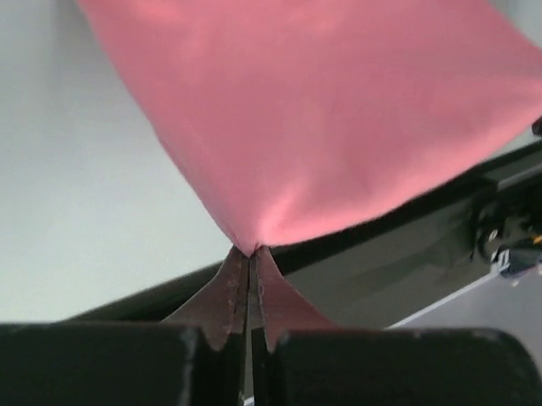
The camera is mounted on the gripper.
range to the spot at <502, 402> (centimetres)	3
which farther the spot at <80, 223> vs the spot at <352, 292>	spot at <352, 292>
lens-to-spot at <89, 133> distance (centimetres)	23
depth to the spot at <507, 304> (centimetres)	54
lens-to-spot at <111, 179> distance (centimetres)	24
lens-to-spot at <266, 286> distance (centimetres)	10
